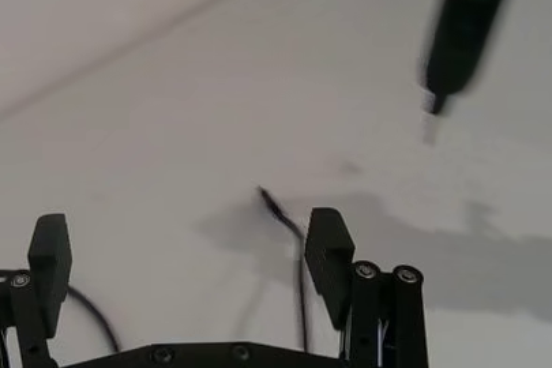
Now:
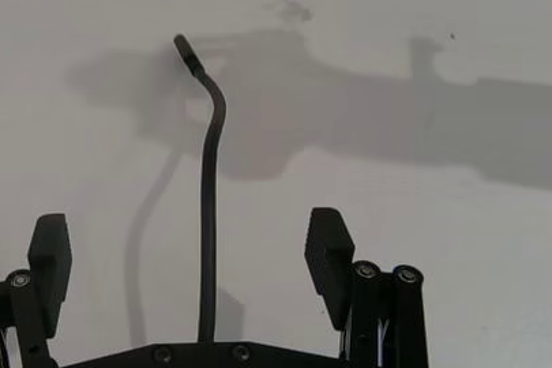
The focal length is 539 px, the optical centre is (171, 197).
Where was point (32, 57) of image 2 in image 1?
[153, 202]
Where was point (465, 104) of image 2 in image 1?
[517, 255]
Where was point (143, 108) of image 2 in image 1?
[243, 246]
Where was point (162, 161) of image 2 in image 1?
[260, 289]
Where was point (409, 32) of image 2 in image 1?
[464, 193]
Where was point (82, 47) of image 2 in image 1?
[192, 195]
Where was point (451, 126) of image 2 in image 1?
[506, 273]
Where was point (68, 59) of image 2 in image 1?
[182, 205]
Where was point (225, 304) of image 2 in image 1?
out of view
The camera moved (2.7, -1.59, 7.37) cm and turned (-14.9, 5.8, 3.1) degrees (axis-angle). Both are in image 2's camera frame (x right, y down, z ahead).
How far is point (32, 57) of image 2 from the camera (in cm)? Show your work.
In image 1: (153, 202)
Lens distortion: small
With the camera's turn undone = (153, 202) rotated by (14.9, -5.8, -3.1) degrees = (93, 61)
Parallax in x = 93 - 32 = 61 px
Pixels from centre = 93 - 171 = -78 px
Depth = (focal length * move right - pixels from centre * move ahead) / parallax = (539 * 2.7 - (-78) * 7.37) / 61 = (1455.3 - (-574.86)) / 61 = 2030.16 / 61 = 33.3 cm
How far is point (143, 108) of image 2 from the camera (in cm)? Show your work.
In image 1: (243, 246)
Lens distortion: small
With the camera's turn undone = (243, 246) rotated by (14.9, -5.8, -3.1) degrees = (187, 102)
Parallax in x = 187 - 143 = 44 px
Pixels from centre = 187 - 171 = 16 px
Depth = (focal length * move right - pixels from centre * move ahead) / parallax = (539 * 2.7 - 16 * 7.37) / 44 = (1455.3 - 117.92) / 44 = 1337.38 / 44 = 30.4 cm
